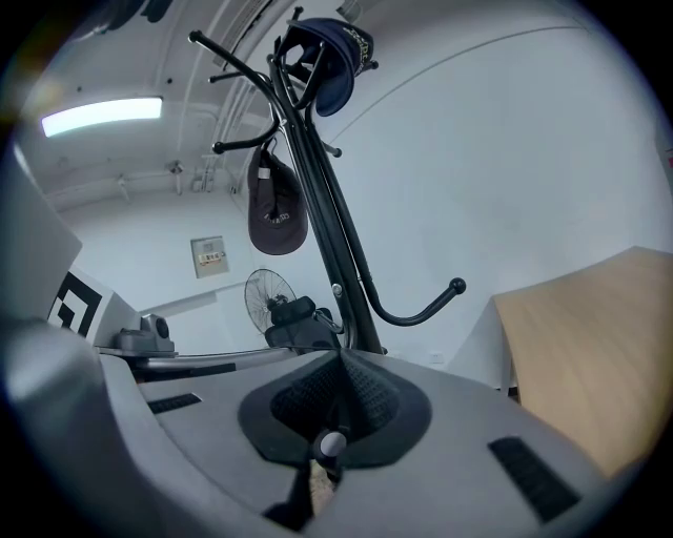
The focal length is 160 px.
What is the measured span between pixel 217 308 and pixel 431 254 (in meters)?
2.533

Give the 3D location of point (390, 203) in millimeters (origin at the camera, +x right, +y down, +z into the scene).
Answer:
(335, -441, 968)

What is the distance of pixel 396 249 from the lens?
1.011 metres

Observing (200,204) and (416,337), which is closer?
(416,337)

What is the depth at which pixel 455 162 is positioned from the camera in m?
0.660

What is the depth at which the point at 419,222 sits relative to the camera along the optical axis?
88.3cm

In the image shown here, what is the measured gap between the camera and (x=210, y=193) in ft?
6.718

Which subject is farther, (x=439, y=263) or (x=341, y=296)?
(x=439, y=263)

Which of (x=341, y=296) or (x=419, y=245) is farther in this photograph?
(x=419, y=245)

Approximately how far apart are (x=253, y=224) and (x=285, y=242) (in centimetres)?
8.2

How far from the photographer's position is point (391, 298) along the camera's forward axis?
3.641 feet

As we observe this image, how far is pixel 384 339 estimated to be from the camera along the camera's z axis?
1229mm

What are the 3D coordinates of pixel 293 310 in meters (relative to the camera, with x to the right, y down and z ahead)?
(-0.362, 0.317, 1.237)

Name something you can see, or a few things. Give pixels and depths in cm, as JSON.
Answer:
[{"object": "coat rack", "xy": [328, 227], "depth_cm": 18.2}]

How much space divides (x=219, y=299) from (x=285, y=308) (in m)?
1.433

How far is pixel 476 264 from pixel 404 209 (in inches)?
20.91

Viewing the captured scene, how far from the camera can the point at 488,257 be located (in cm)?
66.8

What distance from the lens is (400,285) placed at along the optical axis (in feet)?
3.436
